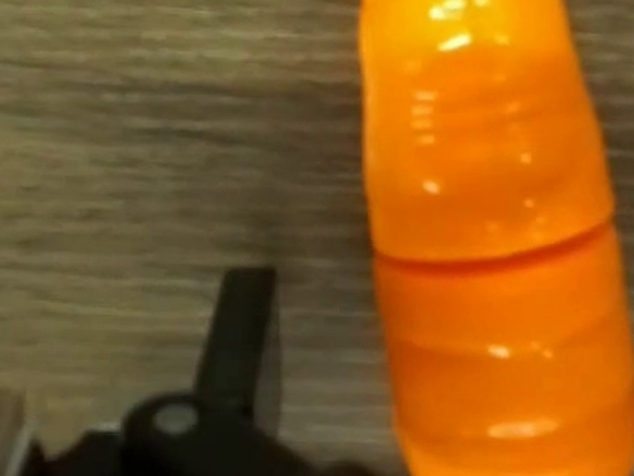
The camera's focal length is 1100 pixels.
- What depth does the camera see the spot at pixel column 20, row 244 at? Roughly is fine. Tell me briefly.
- The distance from the camera to the spot at pixel column 20, row 244 is 18 cm.
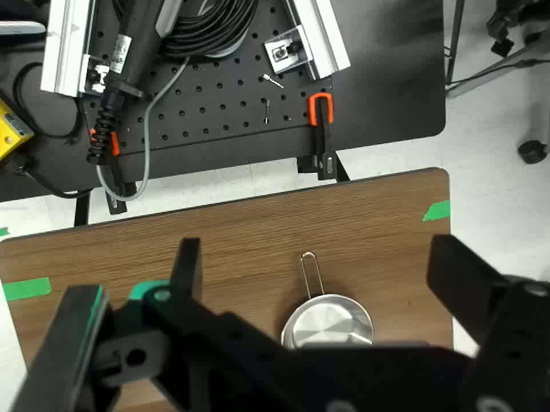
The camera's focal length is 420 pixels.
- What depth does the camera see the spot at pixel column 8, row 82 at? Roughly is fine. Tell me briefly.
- The distance from the camera to the spot at pixel column 8, row 82 is 46 cm.
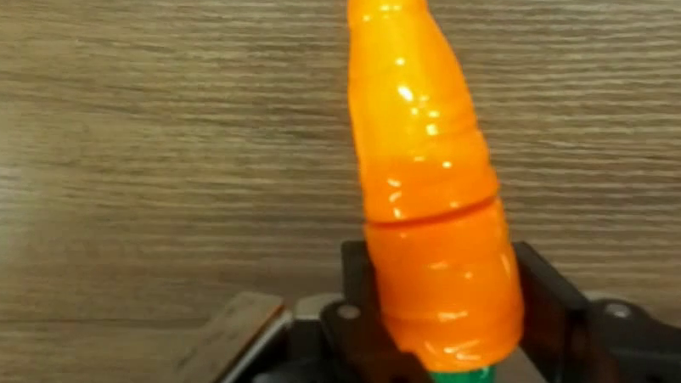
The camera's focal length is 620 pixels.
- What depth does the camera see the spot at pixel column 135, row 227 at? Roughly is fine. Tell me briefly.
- The distance from the camera to the spot at pixel column 135, row 227 is 22 cm.
